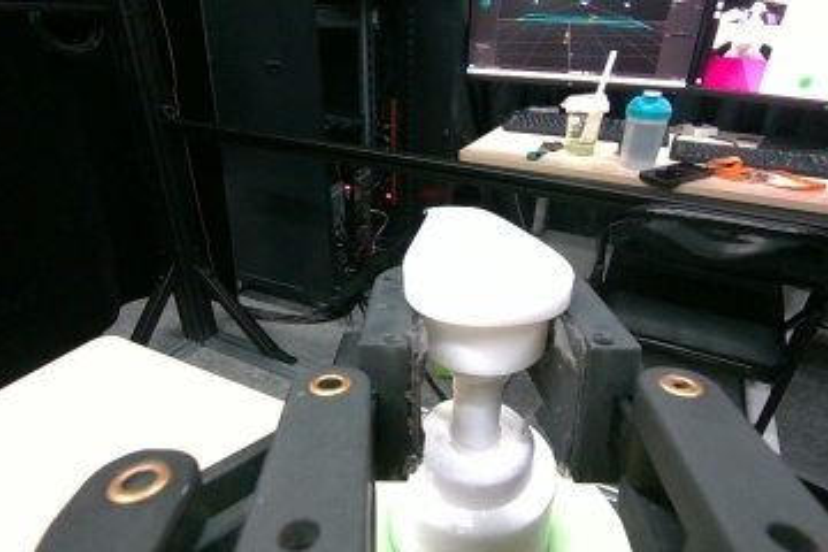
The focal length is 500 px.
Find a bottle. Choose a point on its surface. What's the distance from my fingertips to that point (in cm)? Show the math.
Where the fingertips would meet: pixel (470, 304), depth ~ 11.2 cm
Bottle: pixel (647, 109), depth ~ 101.5 cm
Ahead = object depth - fingertip depth = 101.5 - 11.2 = 90.3 cm
Right of the fingertips ~ 43.2 cm
Down from the fingertips ~ -34.5 cm
Distance = sqrt(ahead**2 + right**2 + down**2) = sqrt(90.3**2 + 43.2**2 + (-34.5)**2) = 105.9 cm
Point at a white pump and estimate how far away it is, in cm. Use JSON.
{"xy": [488, 281], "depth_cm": 8.5}
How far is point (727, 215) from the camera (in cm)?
84.2
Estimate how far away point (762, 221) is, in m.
0.818
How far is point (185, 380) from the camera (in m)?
0.620
